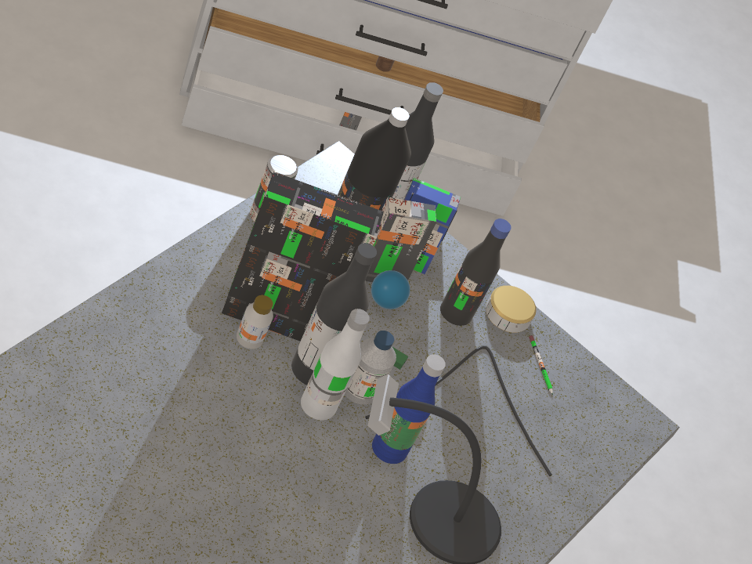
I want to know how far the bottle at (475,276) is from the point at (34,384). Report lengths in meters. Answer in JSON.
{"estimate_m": 0.75}

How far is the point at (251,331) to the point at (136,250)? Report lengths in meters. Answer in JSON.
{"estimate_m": 1.00}

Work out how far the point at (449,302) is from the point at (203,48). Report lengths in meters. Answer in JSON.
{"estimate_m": 1.27}

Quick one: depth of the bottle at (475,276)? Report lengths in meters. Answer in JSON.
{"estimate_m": 2.82}

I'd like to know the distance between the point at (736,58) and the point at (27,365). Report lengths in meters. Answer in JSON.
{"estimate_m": 2.80}

